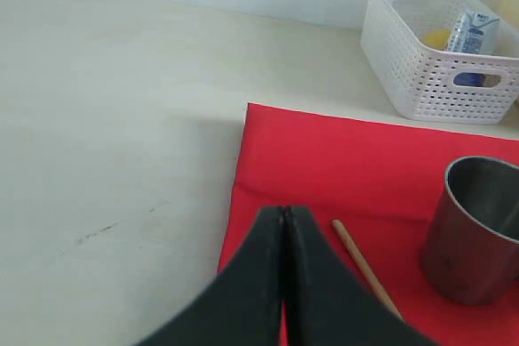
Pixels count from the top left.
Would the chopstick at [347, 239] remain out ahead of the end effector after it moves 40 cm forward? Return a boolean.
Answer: False
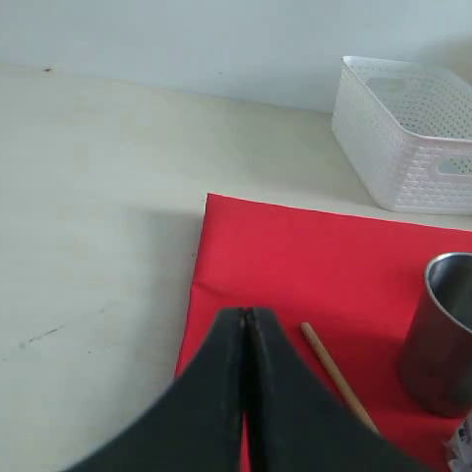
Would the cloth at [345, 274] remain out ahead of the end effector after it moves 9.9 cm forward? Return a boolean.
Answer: True
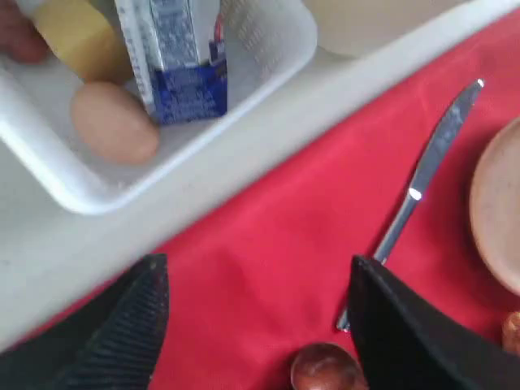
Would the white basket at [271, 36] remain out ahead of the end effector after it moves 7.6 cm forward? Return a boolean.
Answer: True
